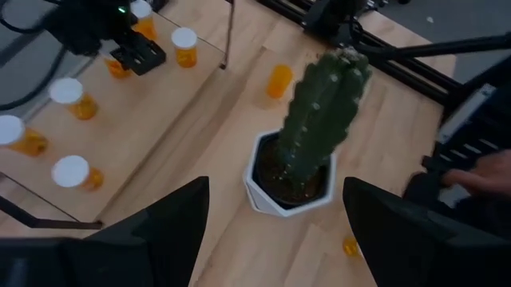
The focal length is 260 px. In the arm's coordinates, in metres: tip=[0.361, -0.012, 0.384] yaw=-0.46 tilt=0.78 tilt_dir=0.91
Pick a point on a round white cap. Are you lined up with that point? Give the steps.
Round white cap: at (69, 171)
Where the gripper would land if it went straight down: (222, 241)
Offset right in the image ≈ -0.222 m
Offset up in the image ≈ 0.083 m
Image right, in the arm's axes = (cos(yaw), sin(yaw)) = (cos(-0.46), sin(-0.46)) = (0.896, -0.444)
Image up, in the arm's axes = (-sin(yaw), cos(yaw)) = (0.444, 0.896)
Move = offset right × image right + offset up × image up = -0.222 × (0.896, -0.444) + 0.083 × (0.444, 0.896) = (-0.162, 0.173) m
Target = tip + move = (0.361, -0.012) + (-0.162, 0.173) = (0.199, 0.161) m
Distance to move = √((-0.162)² + 0.173²) = 0.237 m
Lined up (within 0.02 m)? 0.237 ≥ 0.02, so no
